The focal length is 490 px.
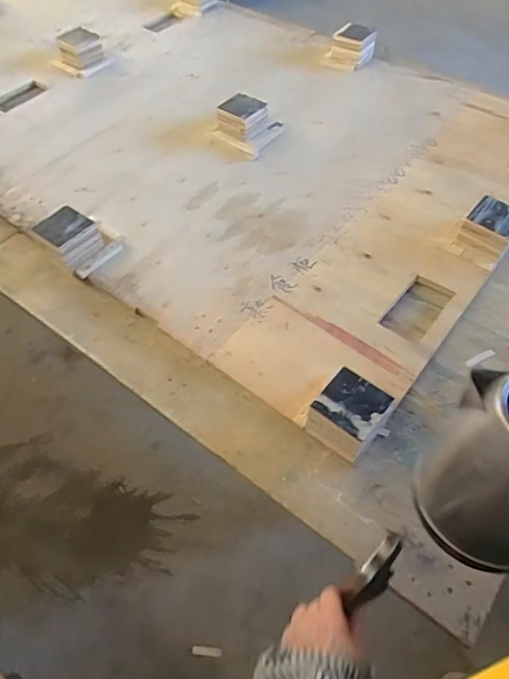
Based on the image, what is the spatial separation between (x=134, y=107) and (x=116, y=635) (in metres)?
1.29

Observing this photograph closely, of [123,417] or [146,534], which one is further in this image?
[123,417]

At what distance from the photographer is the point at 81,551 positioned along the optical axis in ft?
3.81

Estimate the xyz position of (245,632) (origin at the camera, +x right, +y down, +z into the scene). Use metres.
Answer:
(-0.019, 0.640, 1.064)

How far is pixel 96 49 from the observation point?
1.41 meters

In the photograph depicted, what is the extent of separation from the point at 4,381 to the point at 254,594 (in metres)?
0.95

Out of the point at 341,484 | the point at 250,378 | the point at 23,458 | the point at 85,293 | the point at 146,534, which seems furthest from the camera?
the point at 23,458

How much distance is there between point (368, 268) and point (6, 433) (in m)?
1.11

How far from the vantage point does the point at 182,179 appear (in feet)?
3.42

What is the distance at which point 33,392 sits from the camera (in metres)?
1.45

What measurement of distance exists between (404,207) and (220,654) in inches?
40.89

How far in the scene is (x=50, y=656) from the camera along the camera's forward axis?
1032 millimetres

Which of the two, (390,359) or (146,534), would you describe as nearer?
(390,359)

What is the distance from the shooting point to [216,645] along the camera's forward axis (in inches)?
41.28

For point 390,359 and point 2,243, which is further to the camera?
point 2,243

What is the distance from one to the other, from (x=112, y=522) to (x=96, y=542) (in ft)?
0.18

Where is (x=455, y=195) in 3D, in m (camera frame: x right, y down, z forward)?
(0.453, -0.323, 1.095)

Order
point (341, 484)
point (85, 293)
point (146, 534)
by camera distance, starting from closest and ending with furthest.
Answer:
point (341, 484) → point (85, 293) → point (146, 534)

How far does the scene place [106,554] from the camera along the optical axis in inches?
45.57

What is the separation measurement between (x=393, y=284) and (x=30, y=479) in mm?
1026

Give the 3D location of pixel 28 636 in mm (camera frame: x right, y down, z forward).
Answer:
(-490, 642, 1053)

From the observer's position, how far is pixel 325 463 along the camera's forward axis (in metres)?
0.71

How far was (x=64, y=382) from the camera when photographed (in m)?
1.46
